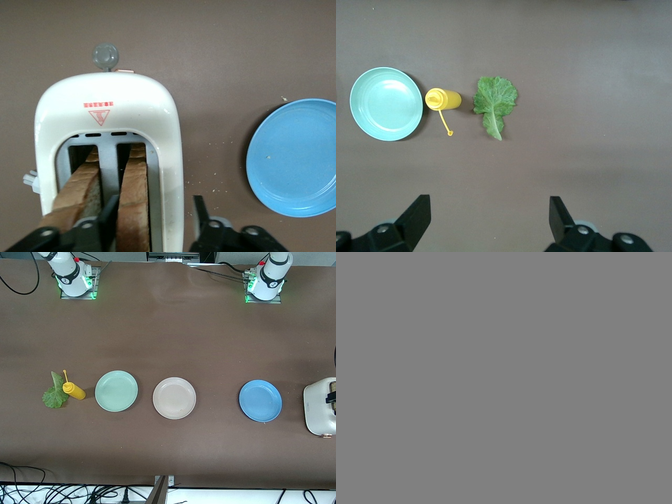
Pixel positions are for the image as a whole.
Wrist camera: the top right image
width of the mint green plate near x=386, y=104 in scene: 7.8 inches.
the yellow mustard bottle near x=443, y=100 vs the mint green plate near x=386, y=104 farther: The mint green plate.
